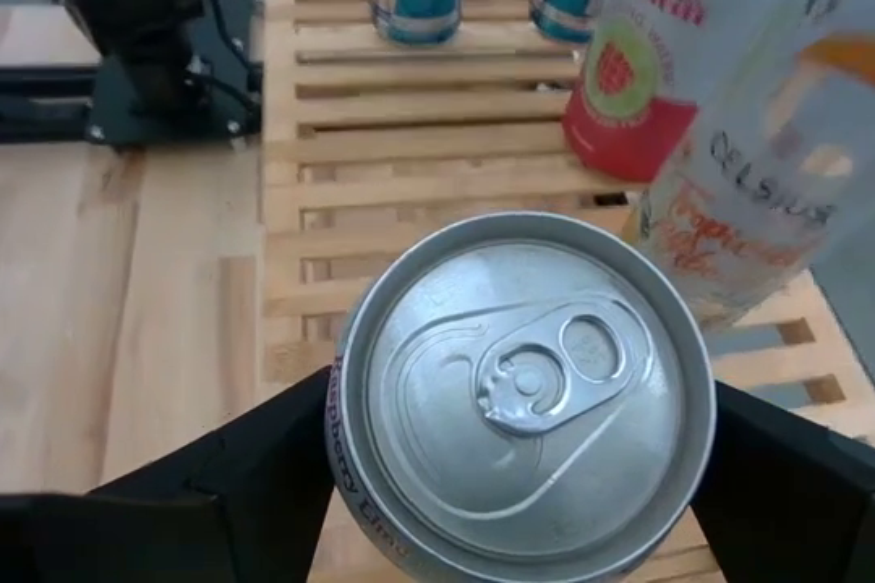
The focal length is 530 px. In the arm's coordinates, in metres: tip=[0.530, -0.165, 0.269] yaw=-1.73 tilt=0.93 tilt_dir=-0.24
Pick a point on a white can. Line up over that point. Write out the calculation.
White can: at (788, 148)
Spot straight below the gripper: (508, 382)
Offset right in the picture ≈ 0.066 m
Offset up in the picture ≈ 0.053 m
Picture right, in the arm's axes = (cos(yaw), sin(yaw)) = (cos(-1.73), sin(-1.73)) = (-0.159, -0.987)
Picture up, in the arm's axes = (-sin(yaw), cos(yaw)) = (0.987, -0.159)
Move = offset right * picture right + offset up * picture up = 0.066 * (-0.159, -0.987) + 0.053 * (0.987, -0.159) = (0.042, -0.074) m
Target = tip + move = (0.530, -0.165) + (0.042, -0.074) = (0.572, -0.239) m
Length of the move = sqrt(0.042^2 + (-0.074)^2) = 0.085 m
Lined up to begin with (within 0.02 m)? 0.085 >= 0.02, so no
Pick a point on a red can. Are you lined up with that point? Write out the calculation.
Red can: at (634, 97)
Spot straight below the gripper: (508, 382)
Offset right in the picture ≈ 0.066 m
Offset up in the picture ≈ 0.143 m
Picture right, in the arm's axes = (cos(yaw), sin(yaw)) = (cos(-1.73), sin(-1.73)) = (-0.159, -0.987)
Picture up, in the arm's axes = (-sin(yaw), cos(yaw)) = (0.987, -0.159)
Move = offset right * picture right + offset up * picture up = 0.066 * (-0.159, -0.987) + 0.143 * (0.987, -0.159) = (0.131, -0.088) m
Target = tip + move = (0.530, -0.165) + (0.131, -0.088) = (0.661, -0.253) m
Length of the move = sqrt(0.131^2 + (-0.088)^2) = 0.158 m
Lined up (within 0.02 m)? 0.158 >= 0.02, so no
